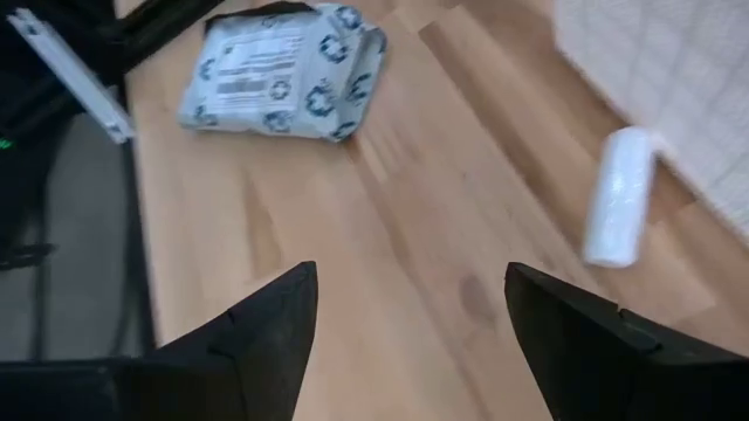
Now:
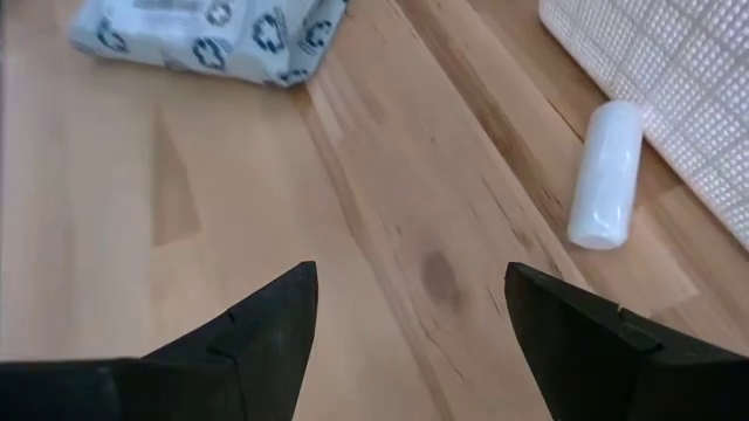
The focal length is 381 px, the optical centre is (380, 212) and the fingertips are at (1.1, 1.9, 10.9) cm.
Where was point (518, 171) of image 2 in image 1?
[542, 198]
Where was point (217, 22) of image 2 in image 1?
[279, 97]
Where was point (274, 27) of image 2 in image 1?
[323, 95]
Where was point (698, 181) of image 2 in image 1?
[711, 197]
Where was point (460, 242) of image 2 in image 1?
[491, 267]
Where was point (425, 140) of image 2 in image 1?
[458, 176]
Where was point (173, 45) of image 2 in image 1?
[249, 120]
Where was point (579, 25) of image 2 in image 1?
[589, 51]
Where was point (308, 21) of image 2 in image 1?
[351, 79]
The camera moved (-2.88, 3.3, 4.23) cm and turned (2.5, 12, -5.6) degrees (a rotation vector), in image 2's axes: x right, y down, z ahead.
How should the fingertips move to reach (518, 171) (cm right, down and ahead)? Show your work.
In image 1: (542, 198)
Lens distortion: small
Without the rotation = (542, 198) rotated by (-2.5, -12, 5.6) degrees = (454, 226)
Parallax in x = 454 - 518 = -64 px
Pixels from centre = 454 - 380 = 74 px
Depth = (focal length · move right - pixels from centre · move ahead) / parallax = (381 · (-2.88) - 74 · 4.23) / (-64) = (-1097.28 - 313.02) / (-64) = -1410.3 / (-64) = 22.0 cm
Right of the camera = (x - centre x) · depth / focal length = (518 - 380) · 22.0 / 381 = 8.0 cm
Down from the camera = (y - centre y) · depth / focal length = (171 - 212) · 22.0 / 381 = -2.4 cm
From the fingertips = (right, down, depth) - fingertips = (8.0, -2.4, 22.0) - (1.1, 1.9, 10.9) = (6.9, -4.3, 11.1) cm
Between the fingers? no
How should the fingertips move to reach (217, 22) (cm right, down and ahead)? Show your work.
In image 1: (279, 97)
Lens distortion: small
Without the rotation = (279, 97) rotated by (-2.5, -12, 5.6) degrees = (202, 93)
Parallax in y = 93 - 22 = 71 px
Pixels from centre = 93 - 212 = -119 px
Depth = (focal length · move down - pixels from centre · move ahead) / parallax = (381 · 3.3 - (-119) · 4.23) / 71 = (1257.3 - (-503.37)) / 71 = 1760.67 / 71 = 24.8 cm
Right of the camera ≈ -10.8 cm
Down from the camera ≈ -12.5 cm
From the fingertips = (right, down, depth) - fingertips = (-10.8, -12.5, 24.8) - (1.1, 1.9, 10.9) = (-11.9, -14.4, 13.9) cm
Between the fingers? no
